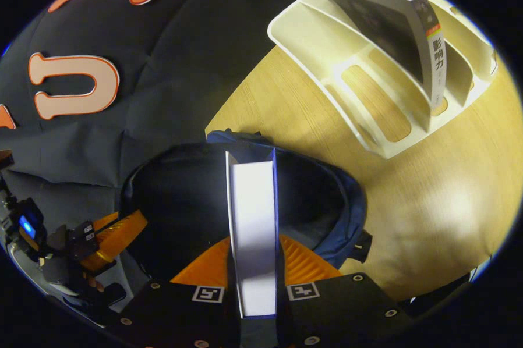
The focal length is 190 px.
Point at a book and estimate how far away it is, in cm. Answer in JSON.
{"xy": [250, 176], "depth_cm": 12.8}
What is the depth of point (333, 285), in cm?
6.6
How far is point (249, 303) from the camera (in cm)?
11.8
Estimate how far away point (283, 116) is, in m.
0.43
